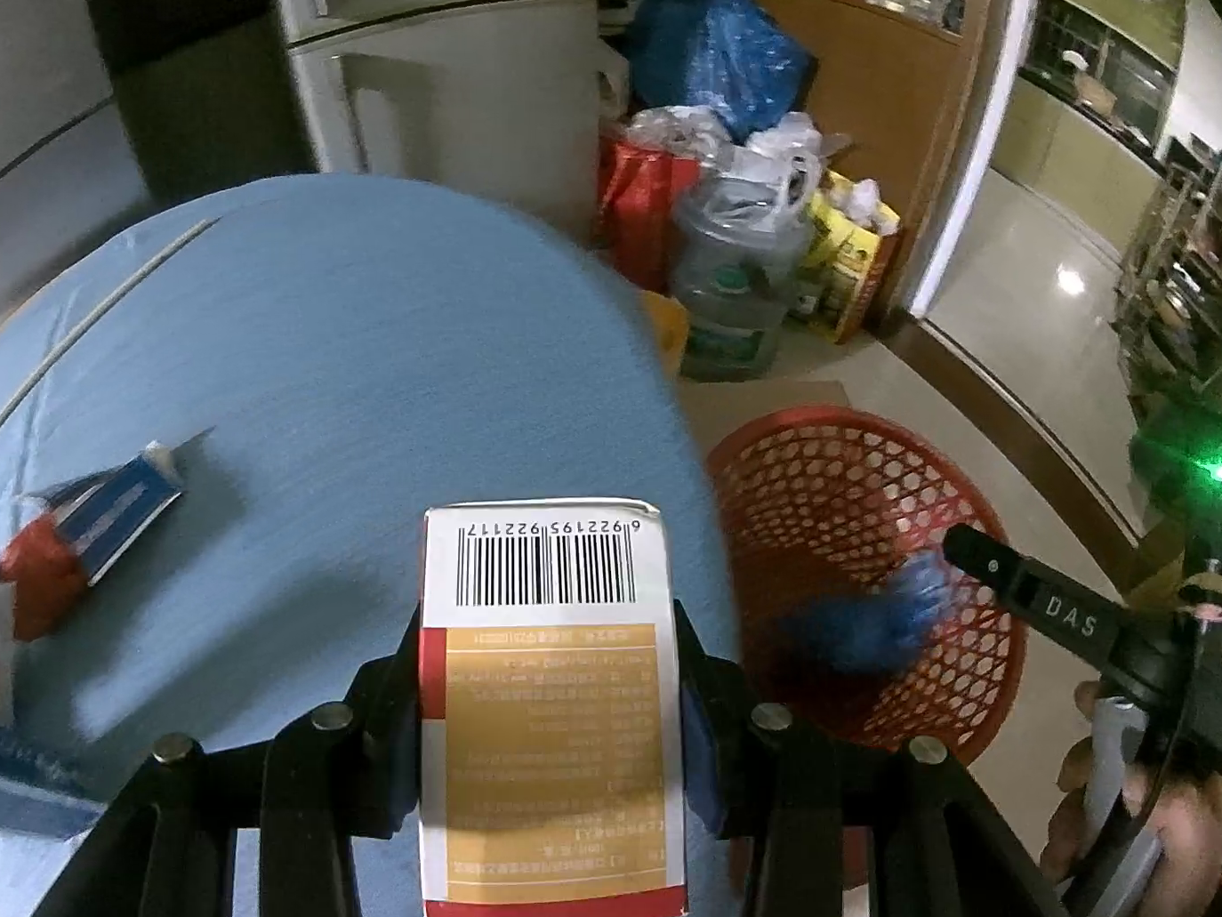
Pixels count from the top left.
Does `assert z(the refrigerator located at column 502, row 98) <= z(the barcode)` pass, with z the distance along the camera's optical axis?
no
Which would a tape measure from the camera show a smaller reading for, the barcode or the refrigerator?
the barcode
